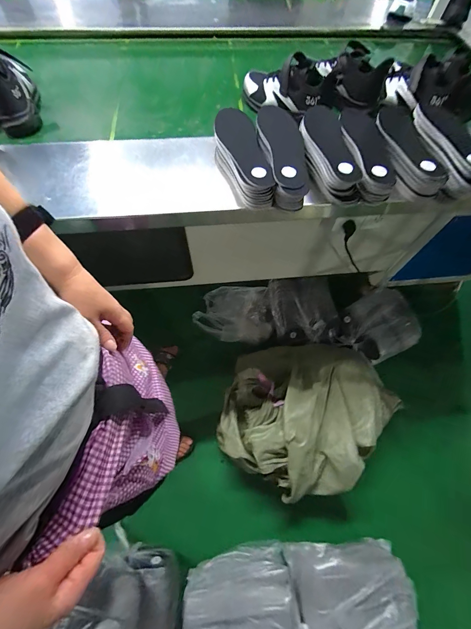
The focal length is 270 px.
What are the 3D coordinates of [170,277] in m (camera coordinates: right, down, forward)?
(-0.241, -0.136, 0.993)

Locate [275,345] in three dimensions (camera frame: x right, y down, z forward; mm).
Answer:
(165, 128, 1111)

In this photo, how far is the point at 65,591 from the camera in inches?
8.58

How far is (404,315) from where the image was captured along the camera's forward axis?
109.5cm

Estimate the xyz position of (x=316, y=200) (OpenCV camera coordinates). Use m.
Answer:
(0.166, -0.234, 0.551)

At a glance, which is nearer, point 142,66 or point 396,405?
point 142,66

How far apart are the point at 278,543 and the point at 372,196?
960 mm

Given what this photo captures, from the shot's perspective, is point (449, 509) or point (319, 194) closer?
point (319, 194)

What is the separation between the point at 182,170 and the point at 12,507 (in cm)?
61.2

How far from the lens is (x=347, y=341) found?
109.0 centimetres

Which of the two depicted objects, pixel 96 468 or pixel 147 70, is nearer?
pixel 96 468

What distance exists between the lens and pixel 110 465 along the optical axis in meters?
0.289

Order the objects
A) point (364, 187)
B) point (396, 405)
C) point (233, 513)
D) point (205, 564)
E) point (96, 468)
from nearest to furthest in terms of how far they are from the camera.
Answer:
point (96, 468), point (364, 187), point (205, 564), point (233, 513), point (396, 405)

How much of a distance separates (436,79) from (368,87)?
0.490ft

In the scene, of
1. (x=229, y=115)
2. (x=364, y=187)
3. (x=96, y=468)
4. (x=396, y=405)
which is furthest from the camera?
(x=396, y=405)

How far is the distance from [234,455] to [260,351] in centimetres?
38.4

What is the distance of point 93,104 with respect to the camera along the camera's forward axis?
69.5 cm

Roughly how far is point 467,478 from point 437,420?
0.214 meters

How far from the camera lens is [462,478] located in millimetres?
852

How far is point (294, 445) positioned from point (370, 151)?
801mm

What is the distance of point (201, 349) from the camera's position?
1149 millimetres

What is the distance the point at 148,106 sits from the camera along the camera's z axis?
0.722 meters

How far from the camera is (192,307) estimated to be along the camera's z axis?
1.230 meters
